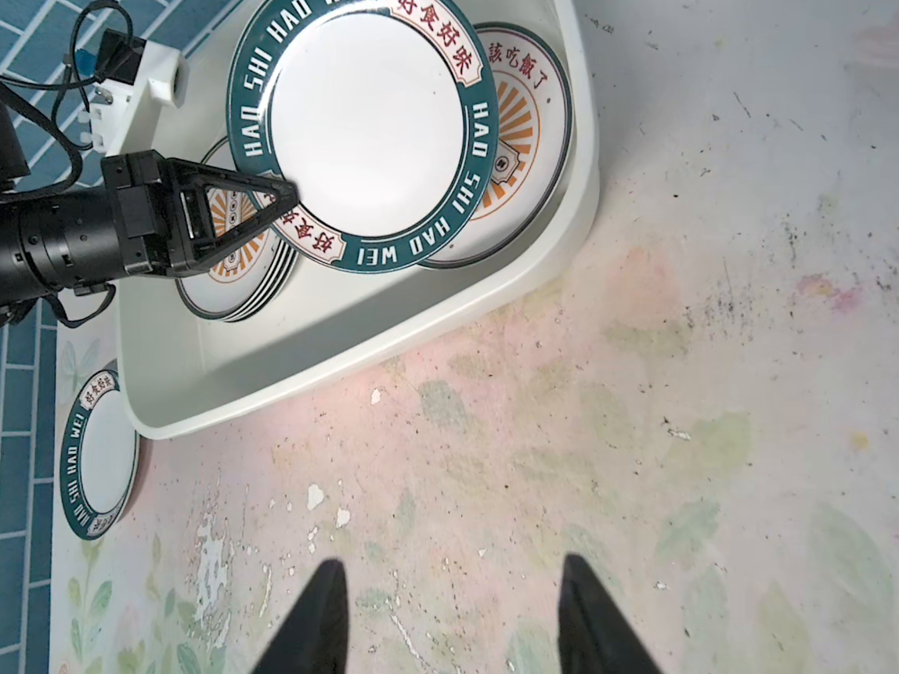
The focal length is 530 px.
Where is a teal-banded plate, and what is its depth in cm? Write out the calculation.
Pixel: (359, 88)
Opposite edges: (271, 175), (479, 42)
Apparent span = sqrt((479 - 271)**2 + (175 - 42)**2) = 247 px
Physical span ~ 15.8 cm
Depth = focal length * physical span / apparent span = 530 * 15.8 / 247 = 33.9 cm
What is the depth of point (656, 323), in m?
0.322
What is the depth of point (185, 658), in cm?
50.3
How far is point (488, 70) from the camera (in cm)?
31.1
